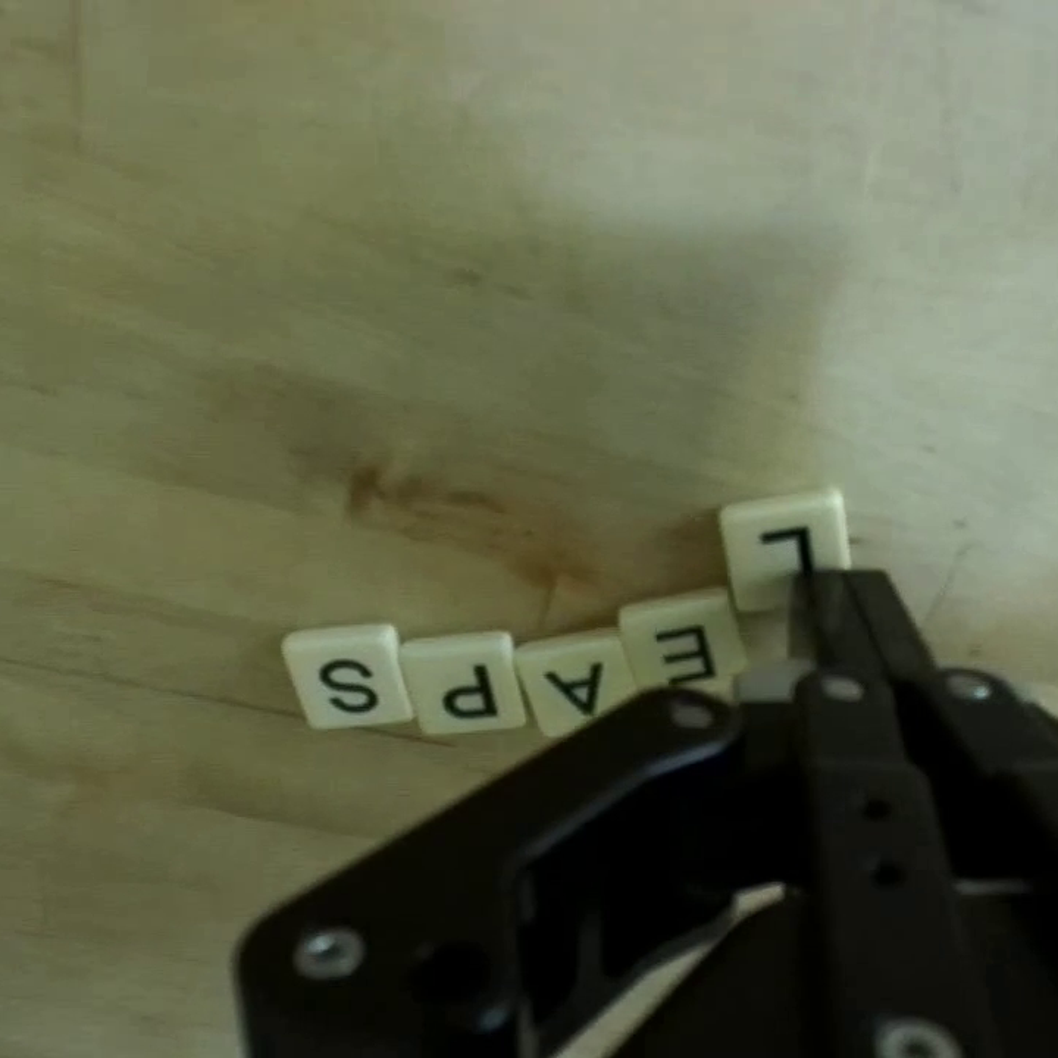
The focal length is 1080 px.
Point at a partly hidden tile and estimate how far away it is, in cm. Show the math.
Position in the image: (578, 673)
Endpoints: (524, 696), (628, 660)
Span in the image = √((628 − 524)² + (696 − 660)²) = 110 px
Real span ≈ 1.9 cm
Depth = focal length × real span ÷ span in the image = 1080 × 1.9 ÷ 110 = 18.7 cm
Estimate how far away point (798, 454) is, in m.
0.16
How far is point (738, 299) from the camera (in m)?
0.15
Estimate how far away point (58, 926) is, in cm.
21.9
